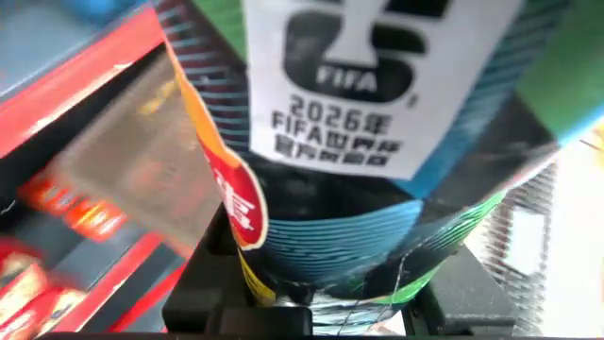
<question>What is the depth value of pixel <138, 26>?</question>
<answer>Roughly 39.2 cm.</answer>
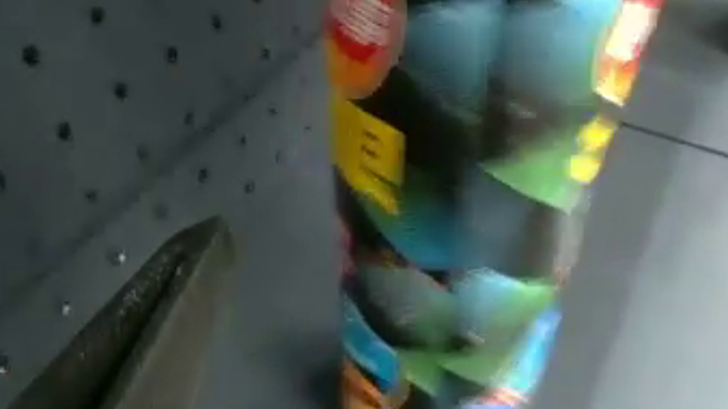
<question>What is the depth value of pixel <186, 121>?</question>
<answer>Roughly 27.9 cm.</answer>
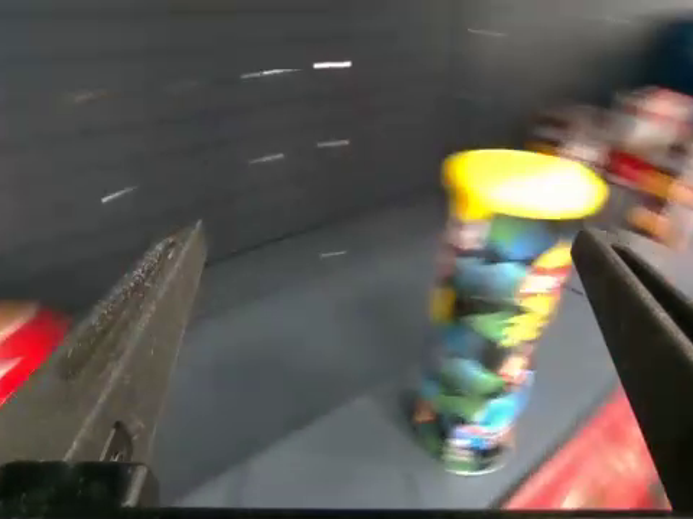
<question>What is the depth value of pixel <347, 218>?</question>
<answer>Roughly 54.6 cm.</answer>
